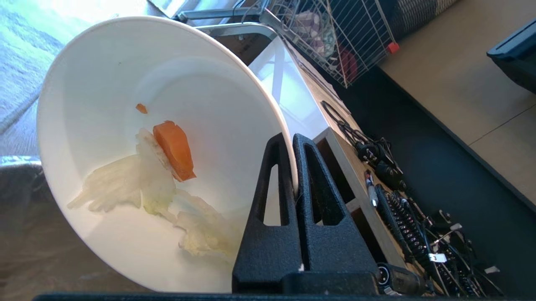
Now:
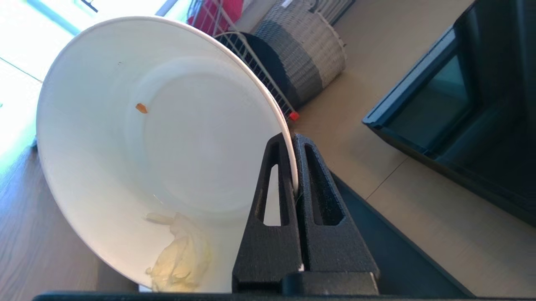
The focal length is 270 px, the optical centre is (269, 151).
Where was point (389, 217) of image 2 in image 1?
[498, 166]
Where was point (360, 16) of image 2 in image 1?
out of view
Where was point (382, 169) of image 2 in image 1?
[499, 113]
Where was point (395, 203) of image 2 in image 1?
[509, 151]
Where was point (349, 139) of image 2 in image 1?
[460, 76]
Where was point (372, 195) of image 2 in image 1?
[479, 140]
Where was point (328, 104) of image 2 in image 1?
[438, 35]
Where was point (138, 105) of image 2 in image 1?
moved
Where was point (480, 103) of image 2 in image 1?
out of view
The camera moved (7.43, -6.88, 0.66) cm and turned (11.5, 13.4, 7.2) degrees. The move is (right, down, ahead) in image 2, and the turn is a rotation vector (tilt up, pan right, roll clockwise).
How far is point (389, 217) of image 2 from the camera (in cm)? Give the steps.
Match in image 1: (498, 166)
Lens distortion: small
Corrected for the turn = (498, 166) rotated by (-11.5, -13.4, -7.2) degrees = (412, 193)
Disparity in y = 193 - 217 = -24 px
Pixels from centre = 193 - 151 = 42 px
Depth = (focal length * move down - pixels from centre * move ahead) / disparity = (270 * (-6.88) - 42 * 0.66) / (-24) = (-1857.6 - 27.72) / (-24) = -1885.32 / (-24) = 78.6 cm
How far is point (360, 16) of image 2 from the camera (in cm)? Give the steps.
Match in image 1: out of view, so can't triangulate
Depth: about 131.1 cm
